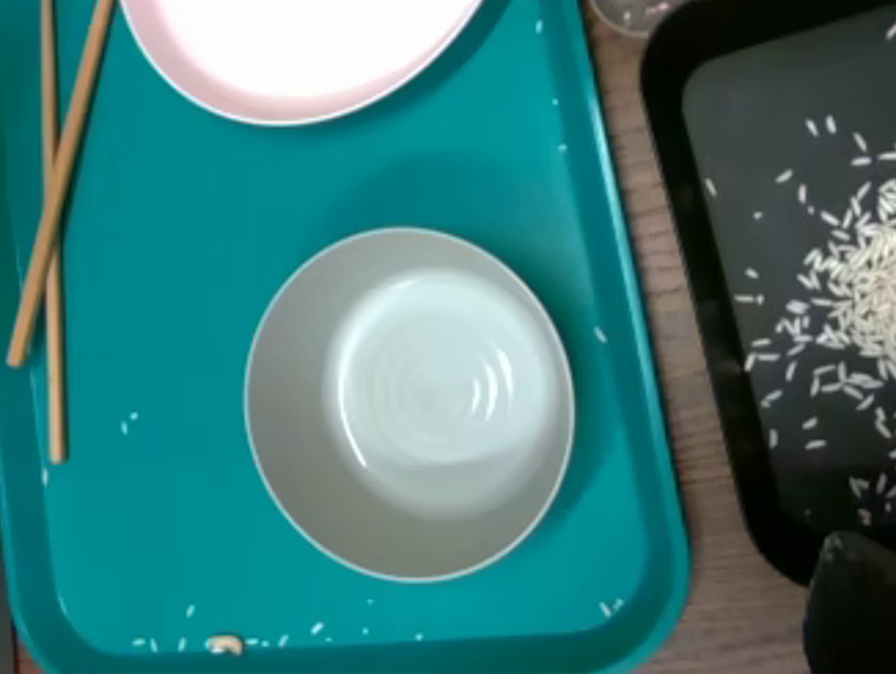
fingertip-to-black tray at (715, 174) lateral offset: 117 mm to the right
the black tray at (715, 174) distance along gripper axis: 223 mm
